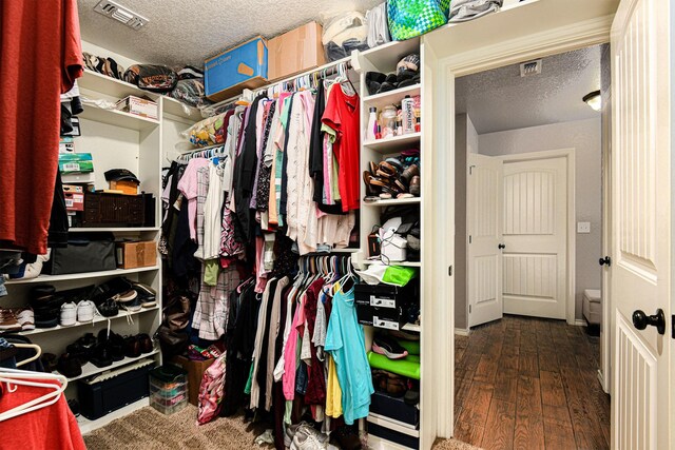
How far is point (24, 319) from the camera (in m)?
1.84
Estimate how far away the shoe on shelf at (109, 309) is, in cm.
215.2
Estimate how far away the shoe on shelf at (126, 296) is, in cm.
225.0
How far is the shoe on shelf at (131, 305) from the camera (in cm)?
227.1
